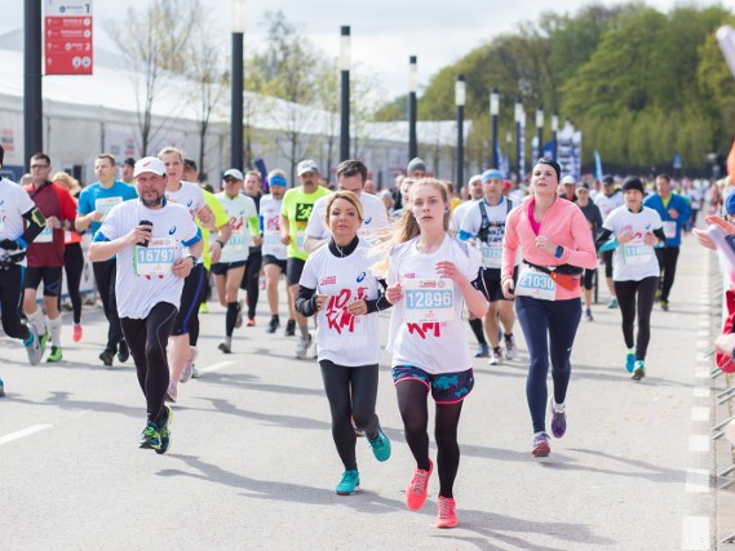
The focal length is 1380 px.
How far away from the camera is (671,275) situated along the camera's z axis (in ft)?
66.4

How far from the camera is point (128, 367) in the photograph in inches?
515

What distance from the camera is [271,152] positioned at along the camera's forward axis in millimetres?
45914

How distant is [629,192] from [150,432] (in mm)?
6955

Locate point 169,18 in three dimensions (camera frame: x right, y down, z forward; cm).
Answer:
(-571, -743, 3986)

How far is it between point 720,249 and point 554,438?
5.64m

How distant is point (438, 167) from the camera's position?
75241mm

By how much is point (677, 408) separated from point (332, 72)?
153ft

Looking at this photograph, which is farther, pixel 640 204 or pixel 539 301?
pixel 640 204

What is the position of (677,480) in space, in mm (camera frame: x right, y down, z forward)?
(1814, 1202, 8058)

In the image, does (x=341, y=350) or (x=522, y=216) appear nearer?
(x=341, y=350)

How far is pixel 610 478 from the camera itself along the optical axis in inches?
321

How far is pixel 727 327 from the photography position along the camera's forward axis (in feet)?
20.3

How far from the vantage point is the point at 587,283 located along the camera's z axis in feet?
62.8

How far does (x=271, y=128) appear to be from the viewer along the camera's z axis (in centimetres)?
4451

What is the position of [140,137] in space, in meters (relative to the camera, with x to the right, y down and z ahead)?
(-5.21, -3.17, 31.57)

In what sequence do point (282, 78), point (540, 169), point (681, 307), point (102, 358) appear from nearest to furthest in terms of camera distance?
point (540, 169) → point (102, 358) → point (681, 307) → point (282, 78)

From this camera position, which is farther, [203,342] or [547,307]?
[203,342]

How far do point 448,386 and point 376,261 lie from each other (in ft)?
3.32

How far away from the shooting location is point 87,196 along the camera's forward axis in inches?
518

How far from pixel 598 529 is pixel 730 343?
2739 mm

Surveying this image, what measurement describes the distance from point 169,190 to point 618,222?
15.9 feet

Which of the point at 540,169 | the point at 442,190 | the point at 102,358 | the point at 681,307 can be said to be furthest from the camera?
the point at 681,307
